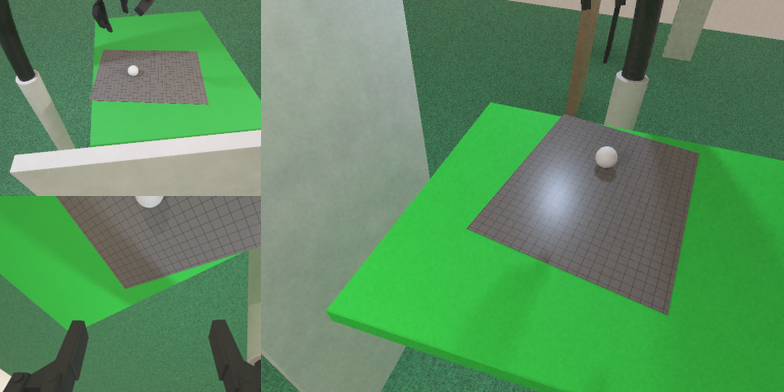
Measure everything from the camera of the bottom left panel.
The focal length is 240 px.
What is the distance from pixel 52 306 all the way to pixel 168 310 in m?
1.182

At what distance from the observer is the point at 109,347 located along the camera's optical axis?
236.9 centimetres

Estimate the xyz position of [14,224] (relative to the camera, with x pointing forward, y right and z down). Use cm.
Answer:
(50.6, -24.1, -14.5)

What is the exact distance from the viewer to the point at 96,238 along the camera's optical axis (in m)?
0.451

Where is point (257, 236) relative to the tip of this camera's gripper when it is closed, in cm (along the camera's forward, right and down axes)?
(20.3, 17.5, -10.4)

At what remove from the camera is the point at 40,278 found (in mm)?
598

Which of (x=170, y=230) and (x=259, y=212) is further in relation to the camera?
(x=170, y=230)

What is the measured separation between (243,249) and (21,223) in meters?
0.430

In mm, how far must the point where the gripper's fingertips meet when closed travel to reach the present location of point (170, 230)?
282

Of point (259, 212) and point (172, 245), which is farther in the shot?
point (172, 245)

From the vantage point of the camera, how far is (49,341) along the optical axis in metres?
2.771

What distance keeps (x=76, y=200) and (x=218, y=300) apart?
129.3 centimetres

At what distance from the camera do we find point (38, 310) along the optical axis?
239.1 centimetres

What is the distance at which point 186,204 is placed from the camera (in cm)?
34.7

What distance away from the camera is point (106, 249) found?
1.501 feet

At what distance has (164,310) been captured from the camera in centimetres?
174.7

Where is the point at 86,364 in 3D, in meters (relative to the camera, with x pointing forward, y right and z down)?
(2.829, -0.516, 0.839)

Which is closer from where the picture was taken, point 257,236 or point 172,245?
point 257,236

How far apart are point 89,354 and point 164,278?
2.339 m

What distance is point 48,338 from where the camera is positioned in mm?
2730

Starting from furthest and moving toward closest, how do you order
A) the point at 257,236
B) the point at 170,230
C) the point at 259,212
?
the point at 170,230 → the point at 257,236 → the point at 259,212

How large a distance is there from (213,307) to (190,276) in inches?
47.99

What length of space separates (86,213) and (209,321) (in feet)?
4.690

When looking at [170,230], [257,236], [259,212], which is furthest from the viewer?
[170,230]

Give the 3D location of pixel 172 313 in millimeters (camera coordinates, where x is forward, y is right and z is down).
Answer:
(1740, 312, 147)
